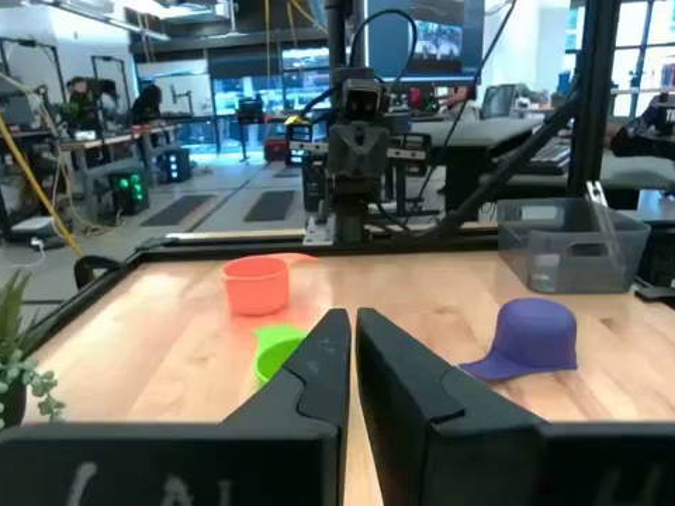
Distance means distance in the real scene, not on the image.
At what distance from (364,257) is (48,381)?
19.82 inches

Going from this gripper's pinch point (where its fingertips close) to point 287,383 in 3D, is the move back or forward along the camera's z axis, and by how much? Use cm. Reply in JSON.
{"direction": "back", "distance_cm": 4.1}

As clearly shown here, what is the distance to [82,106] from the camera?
4.769 metres

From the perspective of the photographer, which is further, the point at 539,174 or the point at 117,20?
the point at 117,20

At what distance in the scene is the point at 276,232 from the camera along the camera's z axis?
34.62 inches

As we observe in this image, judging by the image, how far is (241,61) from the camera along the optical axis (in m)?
5.604

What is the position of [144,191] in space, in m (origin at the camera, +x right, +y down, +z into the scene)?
(-2.269, -0.716, 5.203)

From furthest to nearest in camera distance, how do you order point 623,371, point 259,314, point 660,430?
point 259,314
point 623,371
point 660,430

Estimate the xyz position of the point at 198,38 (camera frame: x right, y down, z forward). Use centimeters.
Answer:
(-170.7, -263.5, 549.9)

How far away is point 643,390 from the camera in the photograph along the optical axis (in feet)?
1.324

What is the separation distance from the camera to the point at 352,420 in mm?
376

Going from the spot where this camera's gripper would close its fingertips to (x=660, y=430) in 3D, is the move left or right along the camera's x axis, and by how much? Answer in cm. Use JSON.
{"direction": "right", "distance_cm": 2.2}

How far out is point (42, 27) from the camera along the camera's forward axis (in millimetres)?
4857

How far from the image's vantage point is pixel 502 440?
0.044 m

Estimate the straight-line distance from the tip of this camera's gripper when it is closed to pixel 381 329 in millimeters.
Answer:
18

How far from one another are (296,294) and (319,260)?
0.447 ft

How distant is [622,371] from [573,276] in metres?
0.176

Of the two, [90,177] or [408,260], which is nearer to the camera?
[408,260]

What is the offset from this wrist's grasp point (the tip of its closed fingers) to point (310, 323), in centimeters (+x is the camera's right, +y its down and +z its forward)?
(-3.7, 6.5, 43.5)

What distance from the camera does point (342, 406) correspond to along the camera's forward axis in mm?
64

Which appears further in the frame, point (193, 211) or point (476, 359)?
point (193, 211)

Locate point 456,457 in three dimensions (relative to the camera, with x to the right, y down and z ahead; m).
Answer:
(0.014, 0.024, 0.054)

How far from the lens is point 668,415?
0.373m

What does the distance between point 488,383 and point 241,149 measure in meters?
6.094

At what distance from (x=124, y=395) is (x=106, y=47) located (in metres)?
6.239

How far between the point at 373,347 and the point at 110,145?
585.6cm

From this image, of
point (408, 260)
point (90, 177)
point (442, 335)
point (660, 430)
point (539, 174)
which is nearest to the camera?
point (660, 430)
